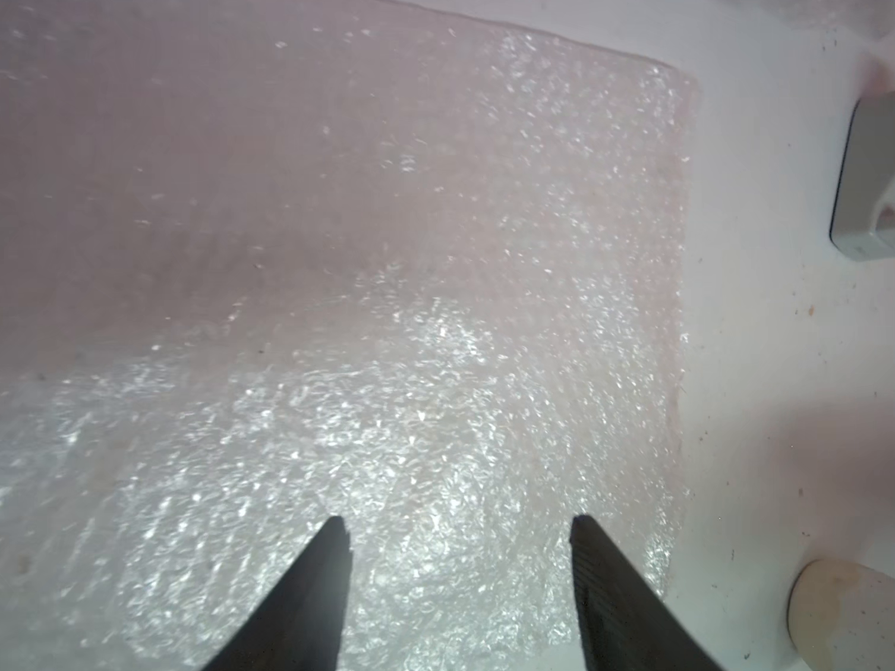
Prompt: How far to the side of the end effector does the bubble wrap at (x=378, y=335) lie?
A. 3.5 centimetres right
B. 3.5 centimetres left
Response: B

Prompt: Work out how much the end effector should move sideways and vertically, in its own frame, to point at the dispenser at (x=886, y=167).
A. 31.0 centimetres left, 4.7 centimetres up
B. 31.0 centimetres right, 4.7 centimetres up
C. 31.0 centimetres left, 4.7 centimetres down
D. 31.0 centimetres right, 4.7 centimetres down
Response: B

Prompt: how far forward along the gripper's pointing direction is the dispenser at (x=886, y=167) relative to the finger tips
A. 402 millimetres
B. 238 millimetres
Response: B

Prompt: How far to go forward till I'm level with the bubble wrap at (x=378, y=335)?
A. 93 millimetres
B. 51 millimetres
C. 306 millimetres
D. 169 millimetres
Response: A

